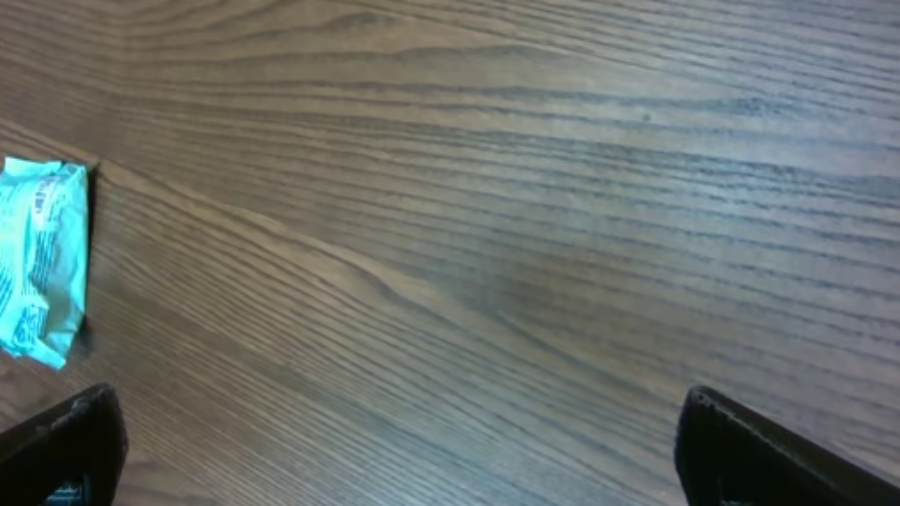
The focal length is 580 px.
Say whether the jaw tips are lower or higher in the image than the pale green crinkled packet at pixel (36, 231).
lower

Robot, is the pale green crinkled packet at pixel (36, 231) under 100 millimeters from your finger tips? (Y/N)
N

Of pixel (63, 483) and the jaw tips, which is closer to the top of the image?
the jaw tips

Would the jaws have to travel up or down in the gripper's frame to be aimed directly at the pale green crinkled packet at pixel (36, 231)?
down

